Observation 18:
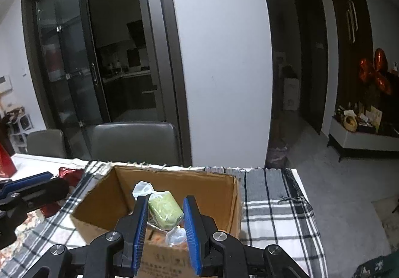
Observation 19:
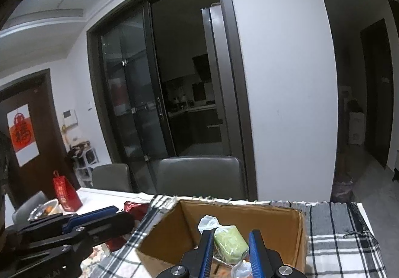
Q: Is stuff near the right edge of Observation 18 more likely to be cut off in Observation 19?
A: Yes
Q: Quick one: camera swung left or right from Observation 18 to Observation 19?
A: Left
